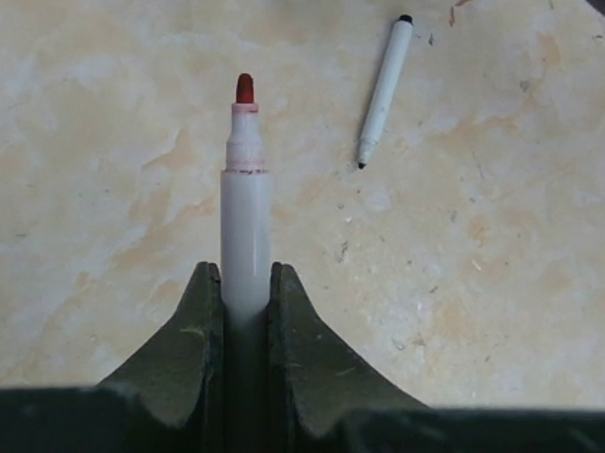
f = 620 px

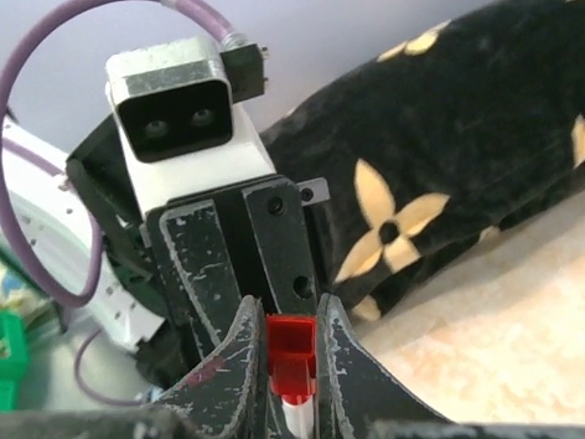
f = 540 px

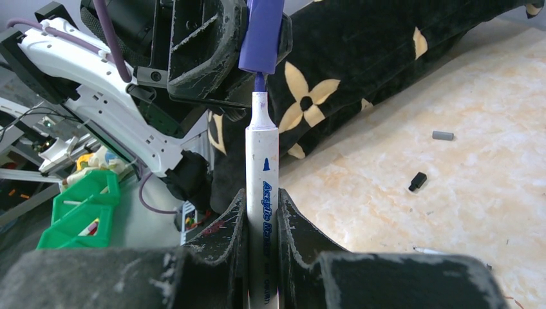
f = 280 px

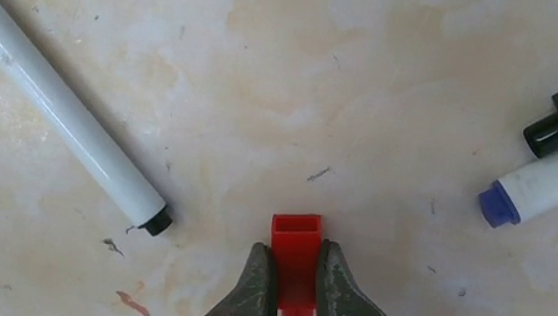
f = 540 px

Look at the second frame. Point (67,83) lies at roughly 736 millimetres from the camera.
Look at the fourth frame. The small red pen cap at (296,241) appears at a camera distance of 136 millimetres.
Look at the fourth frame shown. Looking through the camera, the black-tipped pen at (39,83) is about 133 millimetres away.
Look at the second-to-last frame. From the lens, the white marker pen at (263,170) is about 107 millimetres away.
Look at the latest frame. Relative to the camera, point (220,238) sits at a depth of 151 millimetres.
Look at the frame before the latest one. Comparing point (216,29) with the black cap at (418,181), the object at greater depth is the black cap at (418,181).
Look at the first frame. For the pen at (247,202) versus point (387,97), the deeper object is point (387,97).
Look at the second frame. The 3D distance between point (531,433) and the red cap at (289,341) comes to 76 millimetres.
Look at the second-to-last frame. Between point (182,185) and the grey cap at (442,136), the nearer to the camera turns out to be the grey cap at (442,136).
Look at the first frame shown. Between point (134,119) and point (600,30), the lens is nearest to point (134,119).
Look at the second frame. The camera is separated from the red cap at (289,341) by 107 millimetres.
